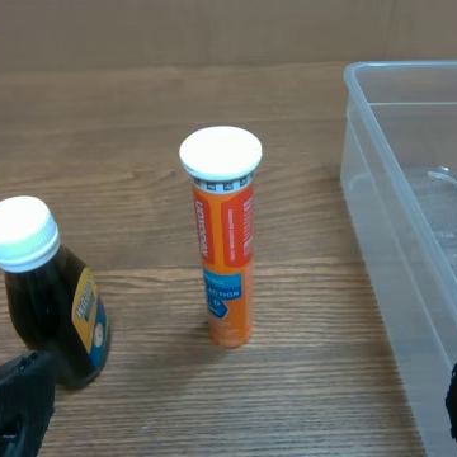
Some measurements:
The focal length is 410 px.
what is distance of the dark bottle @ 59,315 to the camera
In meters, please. 0.196 m
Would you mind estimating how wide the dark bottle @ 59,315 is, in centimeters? 4.3 cm
